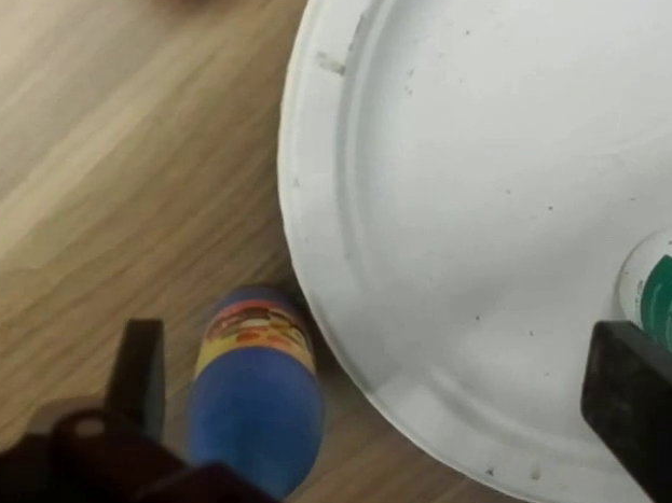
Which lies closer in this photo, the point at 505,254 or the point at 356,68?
the point at 356,68

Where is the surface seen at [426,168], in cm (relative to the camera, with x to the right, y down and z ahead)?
(2.5, -2.4, 23.3)

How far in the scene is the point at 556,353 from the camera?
25.2 centimetres

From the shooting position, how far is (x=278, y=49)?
0.223 meters

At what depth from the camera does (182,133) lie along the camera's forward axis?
0.227 metres

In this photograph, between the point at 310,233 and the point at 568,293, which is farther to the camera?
the point at 568,293

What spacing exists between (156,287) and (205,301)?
0.016 m

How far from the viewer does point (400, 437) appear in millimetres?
258

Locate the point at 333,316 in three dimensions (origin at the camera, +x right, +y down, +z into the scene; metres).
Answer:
(-0.001, 0.018, 0.221)

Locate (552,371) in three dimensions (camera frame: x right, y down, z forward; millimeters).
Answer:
(65, 36, 253)

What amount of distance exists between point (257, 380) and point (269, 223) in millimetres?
69

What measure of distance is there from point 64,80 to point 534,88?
0.439ft

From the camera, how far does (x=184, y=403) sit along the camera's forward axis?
0.815 ft

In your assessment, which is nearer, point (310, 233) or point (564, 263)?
point (310, 233)

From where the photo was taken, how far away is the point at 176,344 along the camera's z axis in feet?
0.798

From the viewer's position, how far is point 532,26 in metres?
0.227

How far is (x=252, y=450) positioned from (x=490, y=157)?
11.7 cm

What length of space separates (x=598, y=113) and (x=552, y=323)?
0.207ft

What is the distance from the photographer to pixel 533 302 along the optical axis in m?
0.247

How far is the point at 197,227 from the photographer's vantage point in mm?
234
